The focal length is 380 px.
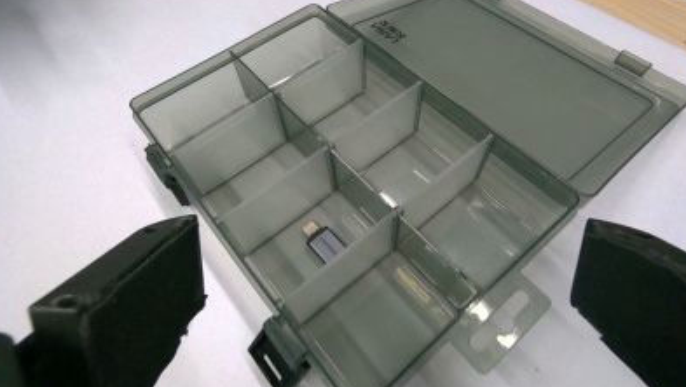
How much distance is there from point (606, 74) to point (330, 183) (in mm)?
197

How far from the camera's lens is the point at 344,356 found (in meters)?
0.174

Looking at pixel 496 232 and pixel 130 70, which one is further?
pixel 130 70

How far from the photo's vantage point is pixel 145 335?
67 mm

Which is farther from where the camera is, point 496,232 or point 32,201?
point 32,201

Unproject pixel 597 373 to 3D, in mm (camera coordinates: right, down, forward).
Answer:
(113, 80, 164)

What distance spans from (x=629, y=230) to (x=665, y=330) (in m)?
0.020

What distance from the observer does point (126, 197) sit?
0.751 feet

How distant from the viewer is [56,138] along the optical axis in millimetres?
258

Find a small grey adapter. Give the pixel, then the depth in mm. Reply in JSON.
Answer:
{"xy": [325, 244], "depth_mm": 197}

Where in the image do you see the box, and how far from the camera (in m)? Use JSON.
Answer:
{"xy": [355, 190], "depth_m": 0.191}

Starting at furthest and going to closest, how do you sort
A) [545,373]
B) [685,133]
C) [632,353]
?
1. [685,133]
2. [545,373]
3. [632,353]

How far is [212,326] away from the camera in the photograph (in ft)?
0.608

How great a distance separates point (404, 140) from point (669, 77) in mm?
173

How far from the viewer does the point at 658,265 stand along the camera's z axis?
2.61 inches

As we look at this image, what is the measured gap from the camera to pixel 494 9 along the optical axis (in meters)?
0.285

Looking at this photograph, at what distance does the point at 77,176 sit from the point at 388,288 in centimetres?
20.5

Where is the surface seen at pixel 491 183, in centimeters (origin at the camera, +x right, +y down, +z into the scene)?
(8.3, -0.5, 21.1)

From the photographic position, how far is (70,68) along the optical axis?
0.295 meters
